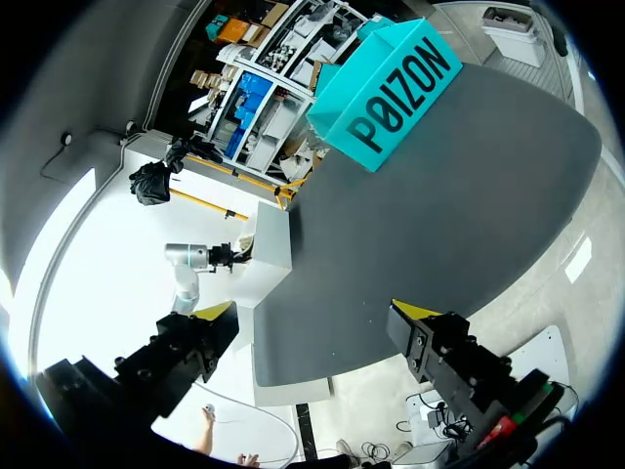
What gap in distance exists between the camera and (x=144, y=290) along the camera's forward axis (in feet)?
3.92

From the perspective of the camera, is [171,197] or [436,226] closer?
[436,226]

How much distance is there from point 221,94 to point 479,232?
2.69 meters

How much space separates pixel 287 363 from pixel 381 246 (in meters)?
0.44

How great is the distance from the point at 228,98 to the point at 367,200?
7.281ft

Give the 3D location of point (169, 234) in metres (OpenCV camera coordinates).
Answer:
(-1.396, 0.012, 1.627)

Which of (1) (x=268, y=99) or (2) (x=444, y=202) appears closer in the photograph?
(2) (x=444, y=202)

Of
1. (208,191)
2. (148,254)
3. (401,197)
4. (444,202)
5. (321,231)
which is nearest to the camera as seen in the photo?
(444,202)

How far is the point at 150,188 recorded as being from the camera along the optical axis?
1231 mm

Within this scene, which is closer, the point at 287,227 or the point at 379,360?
the point at 379,360

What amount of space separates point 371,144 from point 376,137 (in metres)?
0.02

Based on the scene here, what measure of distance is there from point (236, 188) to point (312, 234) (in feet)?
6.55

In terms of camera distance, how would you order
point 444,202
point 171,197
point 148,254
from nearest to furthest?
1. point 444,202
2. point 148,254
3. point 171,197

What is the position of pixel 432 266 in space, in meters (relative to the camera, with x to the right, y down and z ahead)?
(0.184, 0.052, 0.281)

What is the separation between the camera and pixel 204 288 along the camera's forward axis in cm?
159.8

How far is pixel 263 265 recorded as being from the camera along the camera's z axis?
63.3 centimetres

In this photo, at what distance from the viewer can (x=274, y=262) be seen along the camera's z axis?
0.65 metres

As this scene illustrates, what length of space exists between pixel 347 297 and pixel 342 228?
6.99 inches

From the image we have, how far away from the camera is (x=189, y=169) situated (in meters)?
2.04

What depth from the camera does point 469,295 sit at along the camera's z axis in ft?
0.70

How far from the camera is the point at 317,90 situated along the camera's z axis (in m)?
1.52

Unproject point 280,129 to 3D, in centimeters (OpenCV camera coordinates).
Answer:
(-39.1, -120.1, 216.0)

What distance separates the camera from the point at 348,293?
41.9 cm
